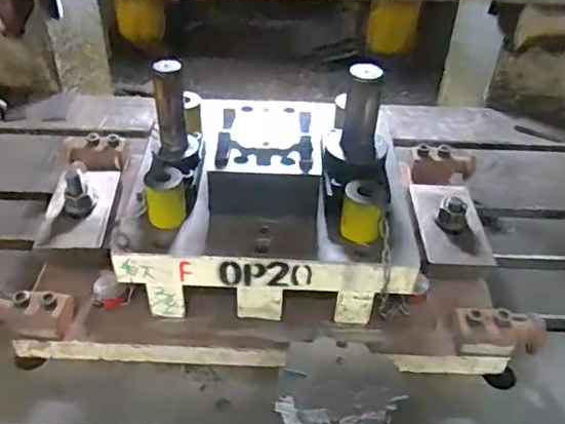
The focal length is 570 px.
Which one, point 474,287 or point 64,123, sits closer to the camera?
point 474,287

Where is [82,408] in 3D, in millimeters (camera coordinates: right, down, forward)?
(-216, 212, 609)

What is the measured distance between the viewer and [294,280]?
0.612 m

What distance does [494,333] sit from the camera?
24.38 inches

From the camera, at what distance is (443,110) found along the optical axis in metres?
1.142

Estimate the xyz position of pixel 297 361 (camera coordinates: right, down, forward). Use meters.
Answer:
(0.016, 0.156, 0.591)

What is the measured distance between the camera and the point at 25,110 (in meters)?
1.080

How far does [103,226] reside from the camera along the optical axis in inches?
27.85

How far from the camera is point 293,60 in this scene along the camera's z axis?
211.4 cm

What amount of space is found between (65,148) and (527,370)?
70.6 centimetres

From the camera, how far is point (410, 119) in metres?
1.114

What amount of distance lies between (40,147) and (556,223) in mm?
820

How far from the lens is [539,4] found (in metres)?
0.435

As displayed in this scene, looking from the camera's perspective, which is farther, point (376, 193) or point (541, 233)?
point (541, 233)

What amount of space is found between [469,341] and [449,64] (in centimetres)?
98.4

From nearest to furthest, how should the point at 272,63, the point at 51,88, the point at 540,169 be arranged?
1. the point at 540,169
2. the point at 51,88
3. the point at 272,63

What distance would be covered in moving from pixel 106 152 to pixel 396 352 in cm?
51.0

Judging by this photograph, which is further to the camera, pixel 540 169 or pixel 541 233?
pixel 540 169

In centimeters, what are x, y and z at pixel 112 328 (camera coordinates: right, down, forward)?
(-19.7, 13.4, 65.3)

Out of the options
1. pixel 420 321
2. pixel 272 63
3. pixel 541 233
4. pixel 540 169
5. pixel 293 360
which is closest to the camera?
pixel 293 360

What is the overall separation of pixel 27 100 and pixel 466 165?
2.710ft

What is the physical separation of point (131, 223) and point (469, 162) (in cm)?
52.2

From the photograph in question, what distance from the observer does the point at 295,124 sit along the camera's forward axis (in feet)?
2.280
